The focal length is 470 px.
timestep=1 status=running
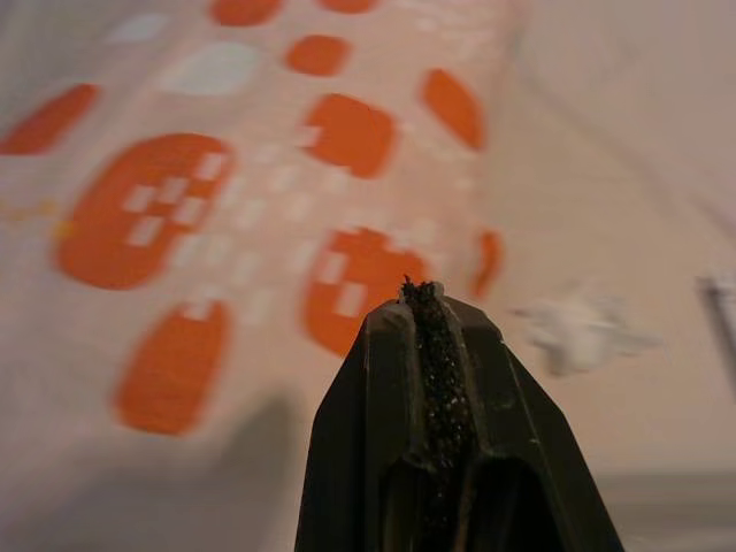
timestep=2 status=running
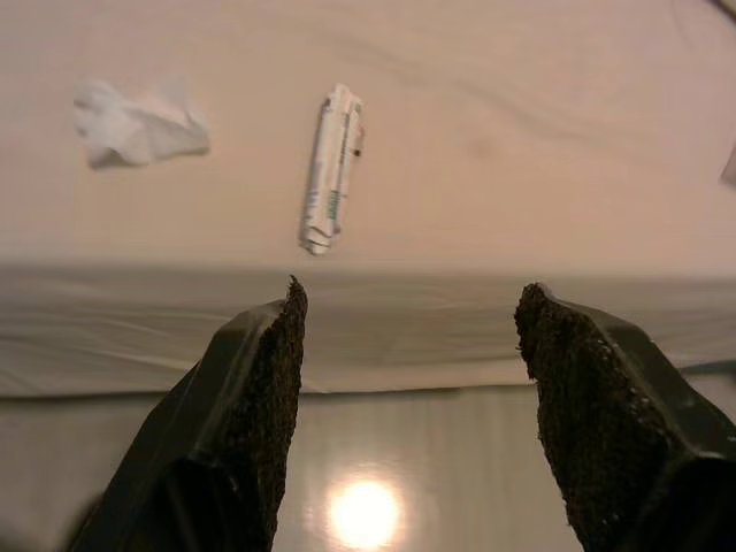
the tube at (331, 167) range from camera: 35.8 cm
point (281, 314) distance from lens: 8.6 cm
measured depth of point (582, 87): 46.4 cm
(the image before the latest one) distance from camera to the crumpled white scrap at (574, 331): 35.9 cm
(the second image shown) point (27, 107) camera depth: 33.4 cm
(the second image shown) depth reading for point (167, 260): 31.4 cm
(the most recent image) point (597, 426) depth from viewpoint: 7.2 cm
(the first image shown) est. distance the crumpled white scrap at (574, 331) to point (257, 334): 25.9 cm
